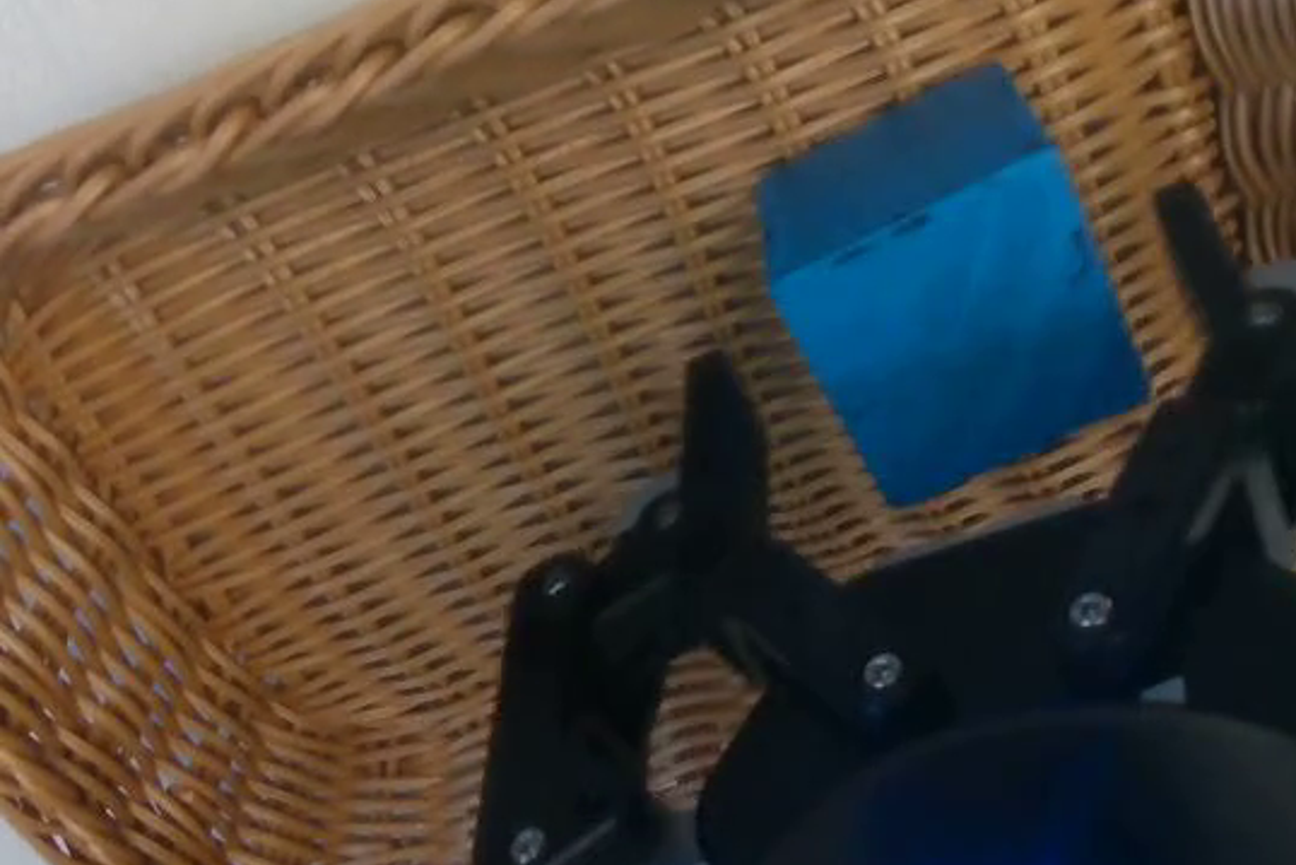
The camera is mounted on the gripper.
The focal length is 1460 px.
If the robot was trying to centre the wicker basket located at (340, 422), did its aim overshoot to the right? Answer: yes
Say someone nudges the wicker basket located at (340, 422) straight toward the middle of the picture. Would it slide left or right? Answer: right
If the blue cube located at (955, 283) were pushed directly away from the centre of the photo, which way would it move in the image, right or left? Answer: right
